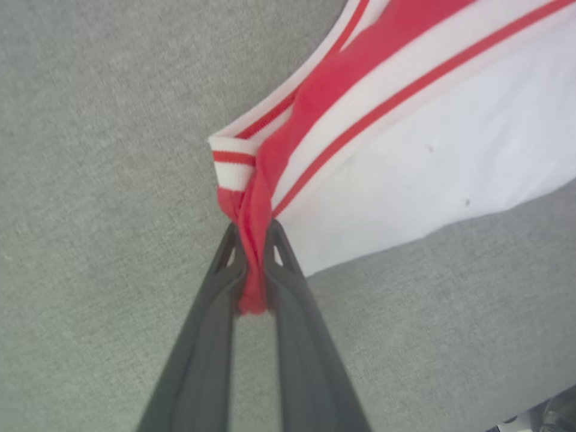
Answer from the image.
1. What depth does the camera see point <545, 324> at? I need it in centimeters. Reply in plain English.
The camera is separated from point <545, 324> by 16.8 cm.
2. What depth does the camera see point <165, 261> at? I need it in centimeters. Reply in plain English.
The camera is separated from point <165, 261> by 14.8 cm.
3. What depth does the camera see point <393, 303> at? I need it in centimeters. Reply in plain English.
The camera is separated from point <393, 303> by 15.7 cm.
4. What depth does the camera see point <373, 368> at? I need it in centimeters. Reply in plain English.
The camera is separated from point <373, 368> by 16.3 cm.
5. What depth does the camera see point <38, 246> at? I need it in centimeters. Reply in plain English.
The camera is separated from point <38, 246> by 14.7 cm.
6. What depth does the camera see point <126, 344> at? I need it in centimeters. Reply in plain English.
The camera is separated from point <126, 344> by 15.3 cm.
